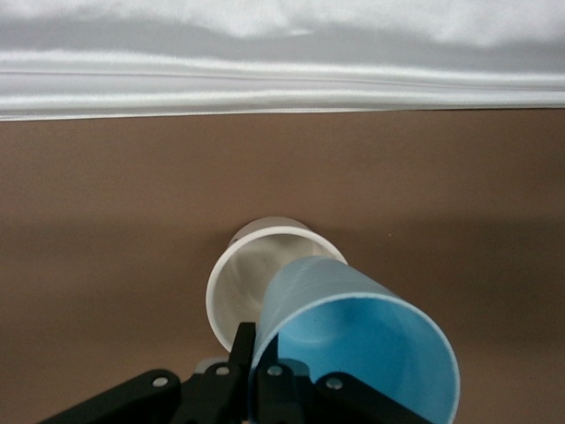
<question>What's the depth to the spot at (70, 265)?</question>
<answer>29.4 centimeters</answer>
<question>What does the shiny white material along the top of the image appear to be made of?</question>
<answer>It appears to be made of a smooth, satin-like fabric.</answer>
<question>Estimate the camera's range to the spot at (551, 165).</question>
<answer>31.1 centimeters</answer>
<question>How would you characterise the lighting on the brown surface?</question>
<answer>Dim, with soft shadows.</answer>
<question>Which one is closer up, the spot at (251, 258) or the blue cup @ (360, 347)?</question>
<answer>the blue cup @ (360, 347)</answer>
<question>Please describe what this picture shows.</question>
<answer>A black robotic gripper is at the rim of a light blue cup, with a white cup behind it, against a plain brown surface bordered by shiny white fabric at the top.</answer>
